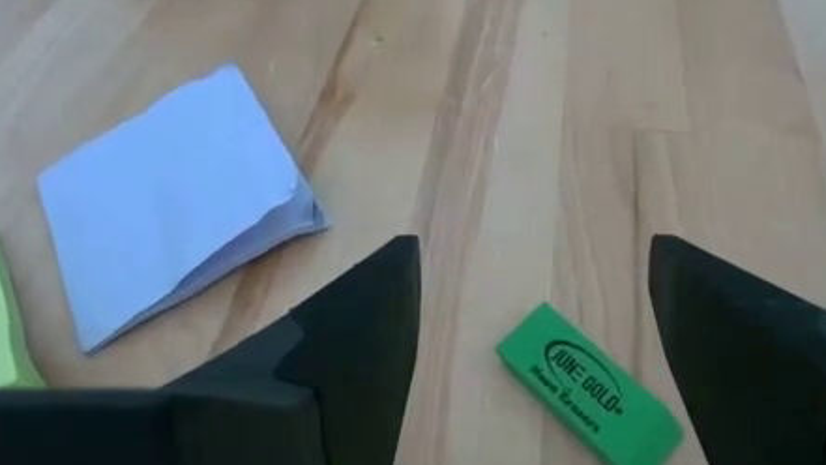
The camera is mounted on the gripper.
Operator: When swapping the green eraser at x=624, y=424 and the pale-blue notepad, which object travels toward the right of the frame: the pale-blue notepad or the green eraser?
Robot: The pale-blue notepad.
Operator: If a person looks straight into the lens, is the pale-blue notepad on their right side relative to the green eraser?
Robot: Yes.
